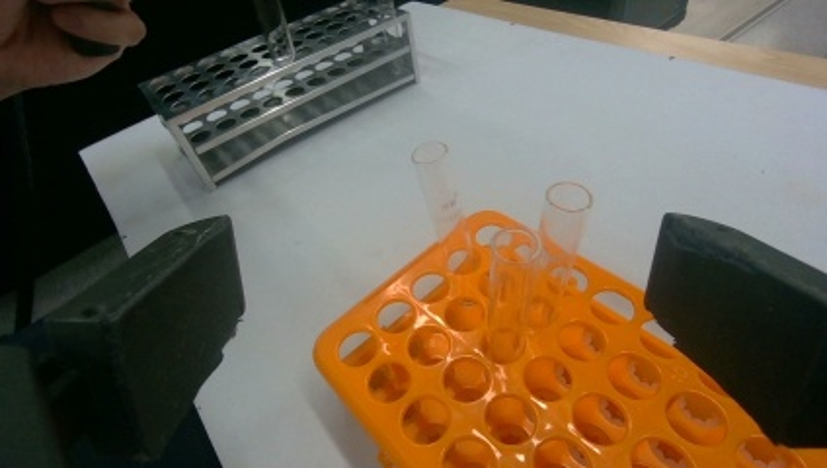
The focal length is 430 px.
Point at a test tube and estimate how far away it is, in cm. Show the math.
Location: (566, 209)
Edge pixels: (538, 230), (577, 242)
Size in pixels = √((577 - 538)² + (242 - 230)²) = 41 px
Physical size ≈ 1.3 cm
Distance from the camera = focal length × physical size / size in pixels = 430 × 1.3 / 41 = 13.6 cm
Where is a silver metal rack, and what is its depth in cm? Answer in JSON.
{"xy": [236, 102], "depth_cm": 38.3}
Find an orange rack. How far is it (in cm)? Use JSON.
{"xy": [603, 400], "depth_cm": 15.7}
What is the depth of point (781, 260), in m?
0.07
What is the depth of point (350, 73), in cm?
40.4
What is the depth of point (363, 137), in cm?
39.9
